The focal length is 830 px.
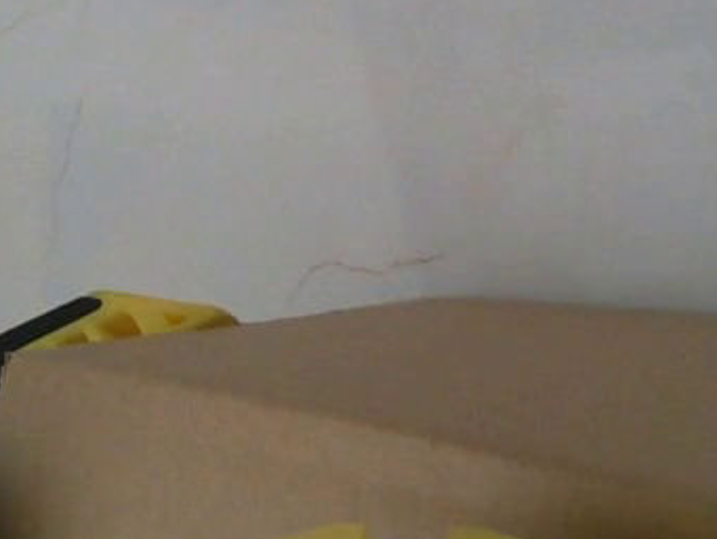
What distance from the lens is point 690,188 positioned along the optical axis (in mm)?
252

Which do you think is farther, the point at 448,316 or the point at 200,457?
the point at 448,316

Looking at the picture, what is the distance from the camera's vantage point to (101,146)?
0.472 m

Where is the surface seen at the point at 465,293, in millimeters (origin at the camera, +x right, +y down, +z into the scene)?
(41, 9, 310)

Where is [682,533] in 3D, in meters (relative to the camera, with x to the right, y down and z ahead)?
(0.037, 0.030, 0.092)

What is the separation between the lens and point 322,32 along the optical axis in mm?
354

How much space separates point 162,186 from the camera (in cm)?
43.5

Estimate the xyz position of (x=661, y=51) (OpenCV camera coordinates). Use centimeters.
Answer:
(9.6, -6.9, 25.6)

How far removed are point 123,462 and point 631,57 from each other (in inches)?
7.90

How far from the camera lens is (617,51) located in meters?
0.266

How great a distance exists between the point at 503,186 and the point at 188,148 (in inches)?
7.33

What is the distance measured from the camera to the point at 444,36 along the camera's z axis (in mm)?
312

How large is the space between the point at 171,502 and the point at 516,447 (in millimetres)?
64

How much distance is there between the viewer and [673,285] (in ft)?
0.842

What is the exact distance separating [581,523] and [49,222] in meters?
0.472

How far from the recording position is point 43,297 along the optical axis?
1.713 ft

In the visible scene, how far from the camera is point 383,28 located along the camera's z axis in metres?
0.331

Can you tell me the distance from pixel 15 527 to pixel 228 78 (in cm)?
26.6

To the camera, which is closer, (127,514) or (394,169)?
(127,514)

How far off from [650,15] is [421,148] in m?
0.099

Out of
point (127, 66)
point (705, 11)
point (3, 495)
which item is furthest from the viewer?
point (127, 66)

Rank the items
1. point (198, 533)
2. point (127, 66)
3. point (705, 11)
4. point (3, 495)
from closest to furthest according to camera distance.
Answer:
1. point (198, 533)
2. point (3, 495)
3. point (705, 11)
4. point (127, 66)
